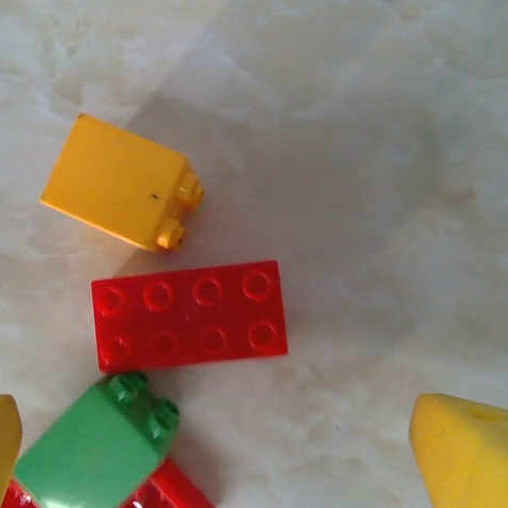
1. Which edge of the image, left or right, should be trimmed inward to remove the green brick at pixel 92,450 while keeping the red eight-stud brick at pixel 189,314?
left
2. Turned a quarter turn clockwise, would the red eight-stud brick at pixel 189,314 sit above the green brick at pixel 92,450 in the picture?
no
3. Ranked by vertical place in the image, with rank 1 nearest the top edge, which of the green brick at pixel 92,450 or the orange brick at pixel 119,182 has the lower-numbered rank?
the orange brick
4. Trimming the picture strip by strip from its bottom, does the green brick at pixel 92,450 survive longer than the red eight-stud brick at pixel 189,314?
no
